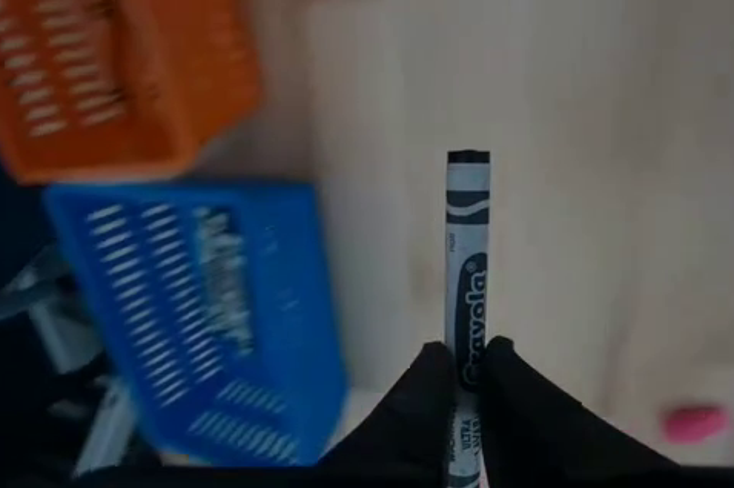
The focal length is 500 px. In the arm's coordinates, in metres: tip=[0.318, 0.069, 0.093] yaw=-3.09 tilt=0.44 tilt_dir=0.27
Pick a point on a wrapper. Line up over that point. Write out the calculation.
Wrapper: pixel (467, 366)
Where the gripper would land: (551, 224)
Error right in the image ≈ 0.004 m
Error up in the image ≈ 0.006 m (measured parallel to the ground, though from here the point appears below the landing spot)
Image right, in the arm's axes = (cos(yaw), sin(yaw)) = (cos(-3.09), sin(-3.09)) = (-0.999, -0.052)
Image up, in the arm's axes = (-sin(yaw), cos(yaw)) = (0.052, -0.999)
Move = error right * image right + error up * image up = 0.004 * (-0.999, -0.052) + 0.006 * (0.052, -0.999) = (-0.004, -0.006) m
Goal = tip + move = (0.318, 0.069) + (-0.004, -0.006) = (0.314, 0.063) m
Distance to move = sqrt((-0.004)^2 + (-0.006)^2) = 0.007 m
Lined up already (within 0.02 m)? 0.007 < 0.02, so yes
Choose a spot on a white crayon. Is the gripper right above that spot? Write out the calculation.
White crayon: pixel (467, 263)
Where the gripper would land: (551, 224)
Error right in the image ≈ 0.001 m
Error up in the image ≈ 0.025 m (measured parallel to the ground, though from here the point appears below the landing spot)
Image right, in the arm's axes = (cos(yaw), sin(yaw)) = (cos(-3.09), sin(-3.09)) = (-0.999, -0.052)
Image up, in the arm's axes = (-sin(yaw), cos(yaw)) = (0.052, -0.999)
Move = error right * image right + error up * image up = 0.001 * (-0.999, -0.052) + 0.025 * (0.052, -0.999) = (0.000, -0.025) m
Goal = tip + move = (0.318, 0.069) + (0.000, -0.025) = (0.318, 0.044) m
Distance to move = sqrt(0.000^2 + (-0.025)^2) = 0.025 m
Lined up (within 0.02 m)? 0.025 >= 0.02, so no
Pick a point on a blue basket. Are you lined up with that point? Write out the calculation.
Blue basket: pixel (195, 307)
Where the gripper would land: (551, 224)
Error right in the image ≈ -0.190 m
Error up in the image ≈ -0.076 m
Image right, in the arm's axes = (cos(yaw), sin(yaw)) = (cos(-3.09), sin(-3.09)) = (-0.999, -0.052)
Image up, in the arm's axes = (-sin(yaw), cos(yaw)) = (0.052, -0.999)
Move = error right * image right + error up * image up = -0.190 * (-0.999, -0.052) + (-0.076) * (0.052, -0.999) = (0.186, 0.086) m
Goal = tip + move = (0.318, 0.069) + (0.186, 0.086) = (0.504, 0.155) m
Distance to move = sqrt(0.186^2 + 0.086^2) = 0.205 m
Lined up (within 0.02 m)? 0.205 >= 0.02, so no
